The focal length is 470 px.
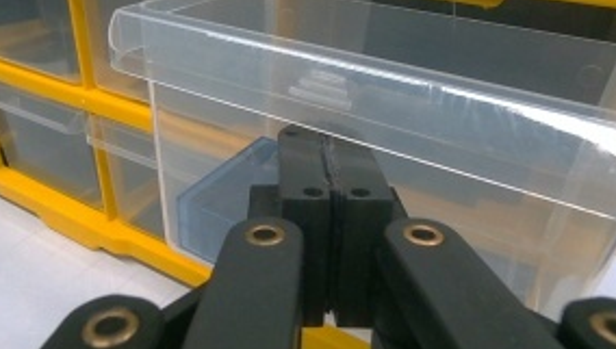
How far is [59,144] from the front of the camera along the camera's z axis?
29.9cm

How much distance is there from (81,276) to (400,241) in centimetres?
28.4

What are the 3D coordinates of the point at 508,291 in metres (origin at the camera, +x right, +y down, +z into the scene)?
(0.026, 0.015, 0.064)

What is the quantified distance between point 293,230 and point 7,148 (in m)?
0.344

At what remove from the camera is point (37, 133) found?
30.5 cm

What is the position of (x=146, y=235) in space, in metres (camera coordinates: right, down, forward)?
(-0.105, 0.039, 0.301)

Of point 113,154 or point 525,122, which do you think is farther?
point 113,154

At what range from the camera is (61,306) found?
0.920 ft

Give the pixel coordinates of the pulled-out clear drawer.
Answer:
(406, 107)

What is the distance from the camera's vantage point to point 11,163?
13.55 inches

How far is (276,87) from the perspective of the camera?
0.096 metres

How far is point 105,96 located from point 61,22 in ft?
0.149

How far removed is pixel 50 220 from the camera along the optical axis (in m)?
0.326

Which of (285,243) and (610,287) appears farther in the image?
(610,287)

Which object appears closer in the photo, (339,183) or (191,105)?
(339,183)

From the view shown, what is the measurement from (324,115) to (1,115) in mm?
317

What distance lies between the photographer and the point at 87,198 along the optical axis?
1.030ft

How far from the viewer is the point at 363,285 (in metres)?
0.088
